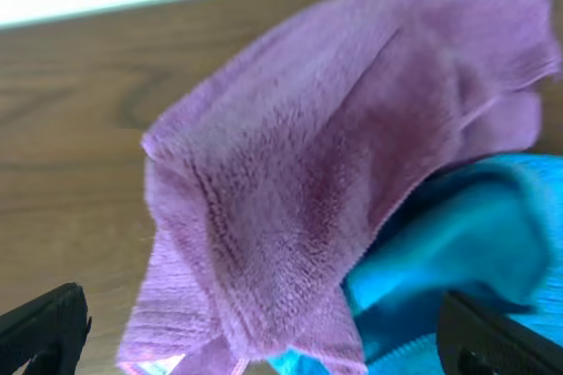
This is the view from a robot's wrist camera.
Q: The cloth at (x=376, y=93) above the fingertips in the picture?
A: Yes.
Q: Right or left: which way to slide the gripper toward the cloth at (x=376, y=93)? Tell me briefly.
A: Measured against the claw, the cloth at (x=376, y=93) lies right.
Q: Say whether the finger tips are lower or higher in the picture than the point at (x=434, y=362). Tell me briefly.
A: The finger tips are higher in the picture.
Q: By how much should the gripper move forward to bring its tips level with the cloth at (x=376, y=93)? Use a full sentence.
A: In the gripper's forward direction, the gap from the tips to the cloth at (x=376, y=93) measures 118 mm.
